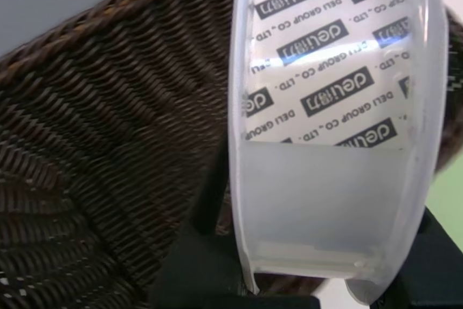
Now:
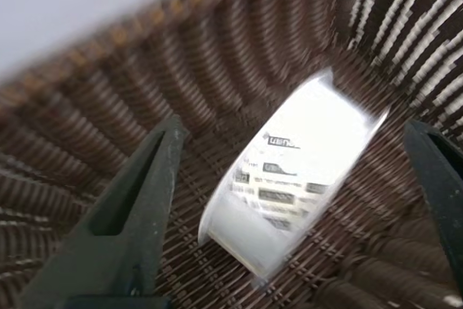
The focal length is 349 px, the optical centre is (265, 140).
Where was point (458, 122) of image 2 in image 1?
hidden
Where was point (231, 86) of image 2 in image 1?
[182, 67]
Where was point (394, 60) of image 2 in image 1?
hidden
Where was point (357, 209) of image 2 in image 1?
hidden
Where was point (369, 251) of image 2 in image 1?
hidden
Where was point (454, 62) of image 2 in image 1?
hidden
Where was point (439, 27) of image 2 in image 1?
hidden
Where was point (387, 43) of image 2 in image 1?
hidden
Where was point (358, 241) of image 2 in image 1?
hidden
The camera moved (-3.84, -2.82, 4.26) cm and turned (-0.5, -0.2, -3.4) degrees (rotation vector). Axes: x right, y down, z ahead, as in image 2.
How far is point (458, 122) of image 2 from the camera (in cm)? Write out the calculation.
In image 1: hidden, so can't triangulate
Depth ≈ 23.7 cm
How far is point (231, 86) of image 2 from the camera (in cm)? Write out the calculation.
In image 1: (182, 67)
Lens distortion: small
Corrected for the turn = (182, 67) rotated by (0.5, 0.2, 3.4) degrees = (188, 59)
Shift in x = 188 - 231 = -43 px
Pixels from centre = 188 - 265 = -77 px
Depth = (focal length × move right - pixels from centre × move ahead) / shift = (349 × (-3.84) - (-77) × 4.26) / (-43) = (-1340.16 - (-328.02)) / (-43) = -1012.14 / (-43) = 23.5 cm
